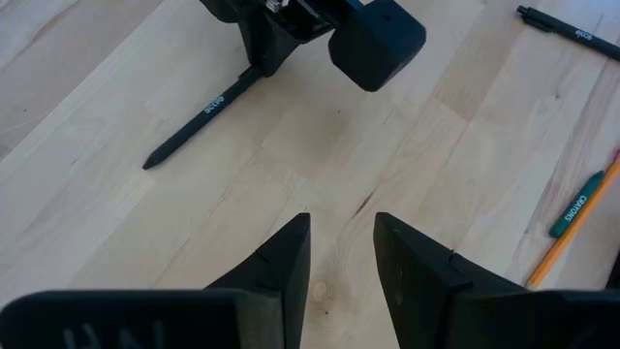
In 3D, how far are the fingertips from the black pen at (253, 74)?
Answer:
19.5 centimetres.
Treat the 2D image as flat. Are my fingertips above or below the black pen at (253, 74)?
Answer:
Below.
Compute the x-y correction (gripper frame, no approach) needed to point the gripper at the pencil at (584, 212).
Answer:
Right by 24.5 centimetres, then down by 7.6 centimetres.
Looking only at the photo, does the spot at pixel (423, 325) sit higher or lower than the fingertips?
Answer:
Lower.
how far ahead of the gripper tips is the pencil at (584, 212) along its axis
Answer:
16.8 centimetres.
